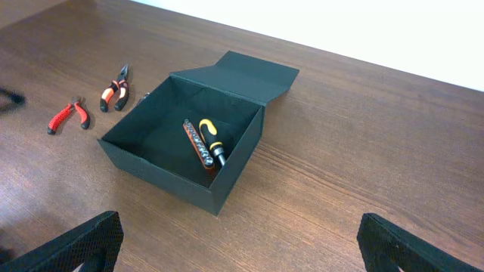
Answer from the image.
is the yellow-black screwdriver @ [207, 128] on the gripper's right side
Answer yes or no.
no
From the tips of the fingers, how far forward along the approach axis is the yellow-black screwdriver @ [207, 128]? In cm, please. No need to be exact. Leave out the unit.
34
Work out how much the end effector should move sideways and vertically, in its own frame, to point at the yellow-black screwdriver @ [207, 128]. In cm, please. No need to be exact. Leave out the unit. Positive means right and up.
[-6, -10]
